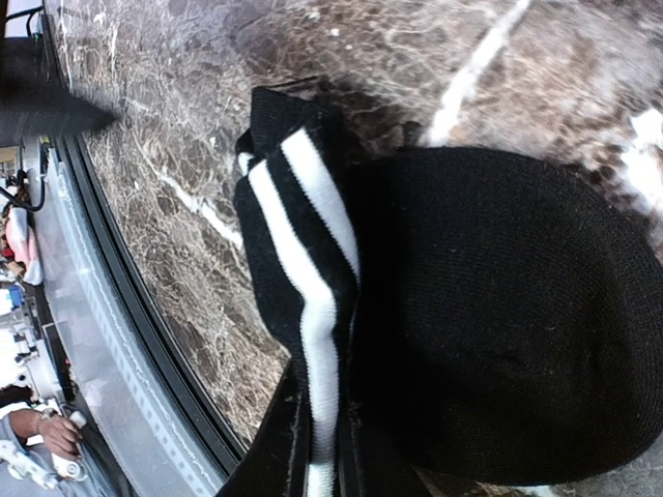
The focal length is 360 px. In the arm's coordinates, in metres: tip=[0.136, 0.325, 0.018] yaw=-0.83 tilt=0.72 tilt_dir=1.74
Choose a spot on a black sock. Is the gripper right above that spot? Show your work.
Black sock: at (497, 311)
Where the gripper would land: (353, 355)
Gap right in the picture: about 0.034 m
Gap up in the picture: about 0.023 m
Picture right, in the arm's axes = (cos(yaw), sin(yaw)) = (cos(-0.83), sin(-0.83)) = (0.675, -0.738)
Picture up, in the arm's axes = (-sin(yaw), cos(yaw)) = (0.738, 0.675)
Move = gap right * picture right + gap up * picture up = 0.034 * (0.675, -0.738) + 0.023 * (0.738, 0.675) = (0.040, -0.010) m
Target = tip + move = (0.136, 0.325) + (0.040, -0.010) = (0.176, 0.315) m
Distance to move = sqrt(0.040^2 + (-0.010)^2) = 0.041 m
Lined up (within 0.02 m)? 0.041 >= 0.02, so no
